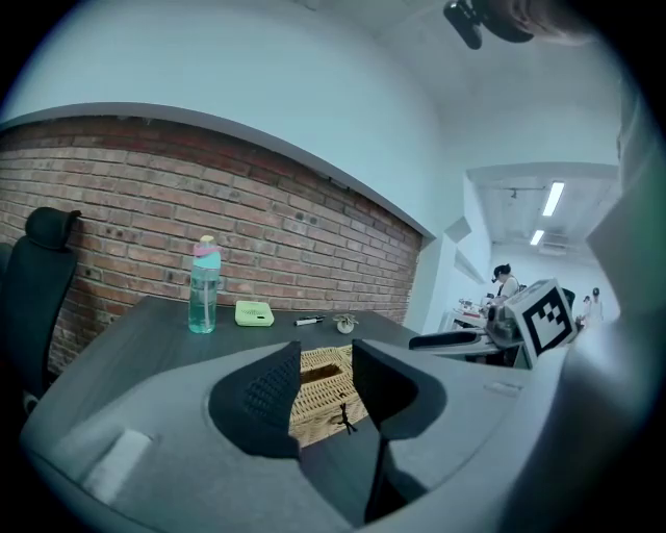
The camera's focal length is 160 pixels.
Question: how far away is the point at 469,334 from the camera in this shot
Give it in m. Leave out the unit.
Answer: 0.163

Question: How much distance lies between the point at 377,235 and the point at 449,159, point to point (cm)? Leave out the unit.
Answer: 116.3

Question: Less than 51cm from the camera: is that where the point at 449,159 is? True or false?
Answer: false

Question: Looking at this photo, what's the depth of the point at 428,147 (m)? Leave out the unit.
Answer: 1.027

